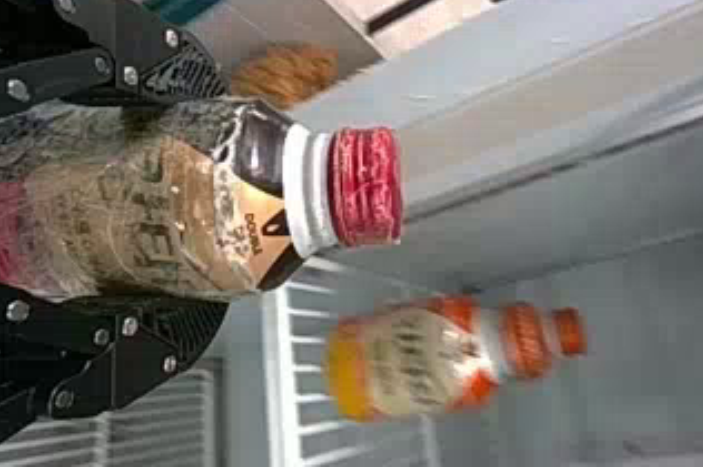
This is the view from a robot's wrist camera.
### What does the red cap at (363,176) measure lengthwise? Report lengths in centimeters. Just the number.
3.0

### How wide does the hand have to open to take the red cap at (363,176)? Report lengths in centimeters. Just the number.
1.8

